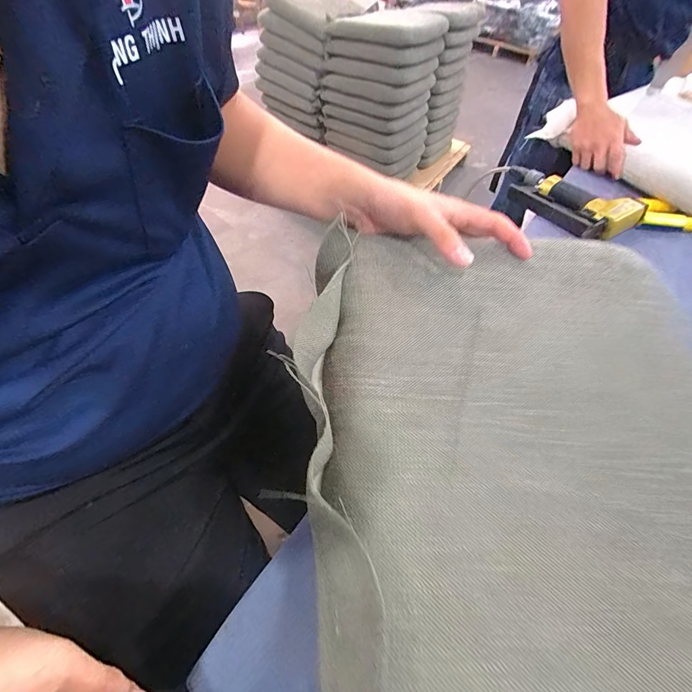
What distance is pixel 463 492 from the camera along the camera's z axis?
259mm

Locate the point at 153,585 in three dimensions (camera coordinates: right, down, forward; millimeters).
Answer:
(-190, 238, 353)

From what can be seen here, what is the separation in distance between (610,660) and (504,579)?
0.070 m

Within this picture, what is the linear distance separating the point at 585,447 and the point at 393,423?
15.5cm

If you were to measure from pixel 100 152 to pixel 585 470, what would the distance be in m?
0.392

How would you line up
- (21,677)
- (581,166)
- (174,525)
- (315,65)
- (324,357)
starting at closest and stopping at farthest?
(21,677) → (324,357) → (174,525) → (581,166) → (315,65)

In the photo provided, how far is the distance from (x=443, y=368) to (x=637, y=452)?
0.542 ft

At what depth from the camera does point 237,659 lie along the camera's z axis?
0.254 m

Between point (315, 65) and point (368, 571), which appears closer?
point (368, 571)

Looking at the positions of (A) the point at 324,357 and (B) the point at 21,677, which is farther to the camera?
(A) the point at 324,357

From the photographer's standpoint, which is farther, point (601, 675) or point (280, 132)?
point (280, 132)

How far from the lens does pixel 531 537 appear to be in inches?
9.78

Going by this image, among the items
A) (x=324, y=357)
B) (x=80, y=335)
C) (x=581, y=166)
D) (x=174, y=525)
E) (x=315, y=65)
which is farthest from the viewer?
(x=315, y=65)

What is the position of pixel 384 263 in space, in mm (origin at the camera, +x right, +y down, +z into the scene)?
(39, -85, 368)

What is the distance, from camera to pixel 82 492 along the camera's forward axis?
0.360 m

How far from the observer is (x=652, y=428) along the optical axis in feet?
0.972

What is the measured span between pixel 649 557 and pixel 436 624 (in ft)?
0.522

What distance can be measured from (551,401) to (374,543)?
18.6 cm

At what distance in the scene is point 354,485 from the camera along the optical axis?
0.262 metres

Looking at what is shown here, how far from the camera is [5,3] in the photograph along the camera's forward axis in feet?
0.492

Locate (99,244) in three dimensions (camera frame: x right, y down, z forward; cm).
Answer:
(-16.7, -6.9, 24.1)

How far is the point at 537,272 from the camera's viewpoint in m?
0.371

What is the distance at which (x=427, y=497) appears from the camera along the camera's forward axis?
257mm
